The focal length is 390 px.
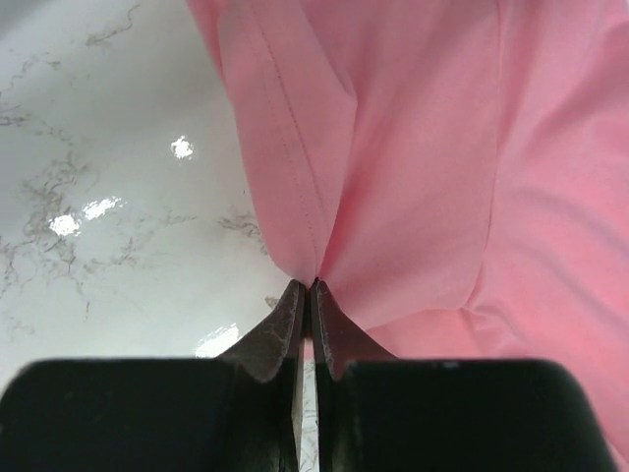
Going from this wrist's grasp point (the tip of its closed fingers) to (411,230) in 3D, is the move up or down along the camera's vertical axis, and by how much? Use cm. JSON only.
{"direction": "up", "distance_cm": 2.4}

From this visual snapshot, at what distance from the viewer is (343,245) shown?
178mm

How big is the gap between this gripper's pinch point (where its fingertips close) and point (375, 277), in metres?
0.047

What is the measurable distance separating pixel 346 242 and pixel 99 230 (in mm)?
116

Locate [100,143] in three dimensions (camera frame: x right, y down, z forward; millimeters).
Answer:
(-97, -43, 174)

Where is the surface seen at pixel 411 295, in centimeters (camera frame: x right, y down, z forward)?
(4.9, 2.9, 19.1)

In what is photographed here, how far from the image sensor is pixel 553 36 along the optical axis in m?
0.175

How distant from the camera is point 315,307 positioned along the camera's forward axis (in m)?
0.115

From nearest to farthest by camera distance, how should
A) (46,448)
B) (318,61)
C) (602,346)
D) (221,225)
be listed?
(46,448)
(318,61)
(221,225)
(602,346)

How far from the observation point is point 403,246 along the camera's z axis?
0.613ft

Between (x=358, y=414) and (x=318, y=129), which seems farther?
(x=318, y=129)

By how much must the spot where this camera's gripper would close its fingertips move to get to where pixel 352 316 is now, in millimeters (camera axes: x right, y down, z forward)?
(21, 17, 35)

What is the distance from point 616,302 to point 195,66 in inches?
9.80

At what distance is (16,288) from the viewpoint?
17.9cm

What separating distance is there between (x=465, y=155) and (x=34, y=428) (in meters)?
0.190

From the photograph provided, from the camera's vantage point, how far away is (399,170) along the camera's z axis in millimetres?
181

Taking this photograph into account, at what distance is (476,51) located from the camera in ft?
0.575

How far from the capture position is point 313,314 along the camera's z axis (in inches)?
4.38

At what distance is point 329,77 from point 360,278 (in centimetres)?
9.1

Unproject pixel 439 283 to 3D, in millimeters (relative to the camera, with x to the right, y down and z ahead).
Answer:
(64, 23, 193)

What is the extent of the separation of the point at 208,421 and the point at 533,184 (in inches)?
8.05

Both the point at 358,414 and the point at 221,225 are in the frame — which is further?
the point at 221,225

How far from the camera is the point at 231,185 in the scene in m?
0.183

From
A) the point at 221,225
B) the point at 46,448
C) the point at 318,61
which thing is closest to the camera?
the point at 46,448

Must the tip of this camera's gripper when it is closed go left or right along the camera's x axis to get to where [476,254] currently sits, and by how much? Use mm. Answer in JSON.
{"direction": "right", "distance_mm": 85}

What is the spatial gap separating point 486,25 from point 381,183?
3.35 inches

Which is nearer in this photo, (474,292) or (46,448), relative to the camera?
(46,448)
